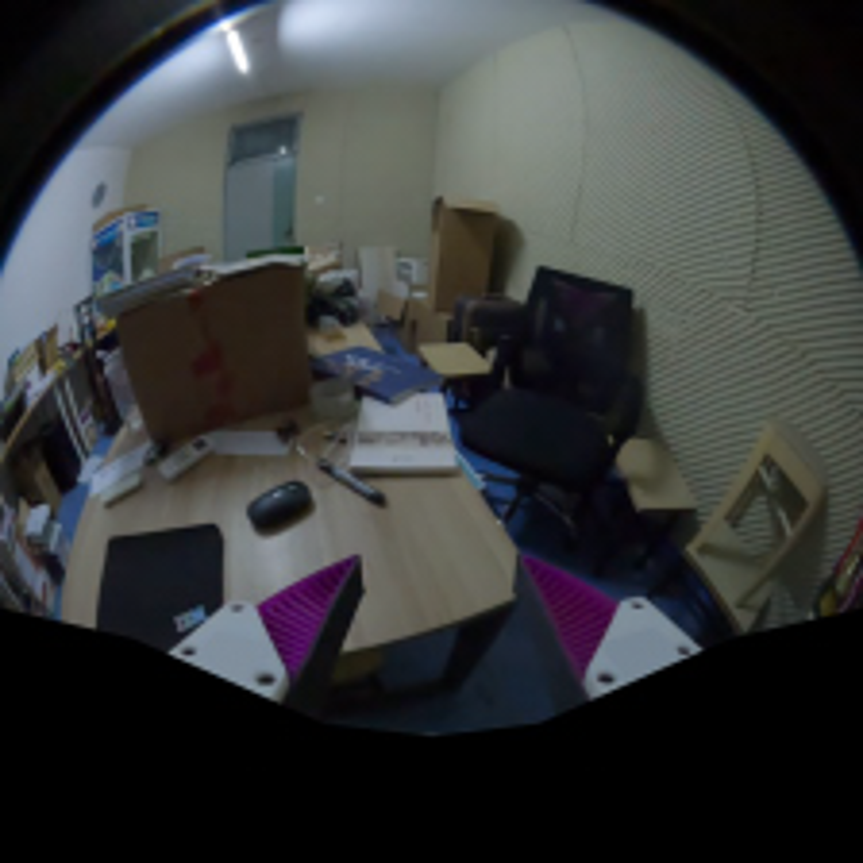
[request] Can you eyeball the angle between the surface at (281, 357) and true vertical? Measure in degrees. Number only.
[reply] 1
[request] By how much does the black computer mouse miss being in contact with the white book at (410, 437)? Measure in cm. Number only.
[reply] 8.8
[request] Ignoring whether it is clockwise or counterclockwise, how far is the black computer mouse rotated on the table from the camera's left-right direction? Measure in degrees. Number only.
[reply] 38
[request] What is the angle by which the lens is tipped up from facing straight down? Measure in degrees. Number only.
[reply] 54
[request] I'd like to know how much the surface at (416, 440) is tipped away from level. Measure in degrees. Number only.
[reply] 1
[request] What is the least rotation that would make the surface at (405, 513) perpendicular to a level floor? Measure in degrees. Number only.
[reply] 90
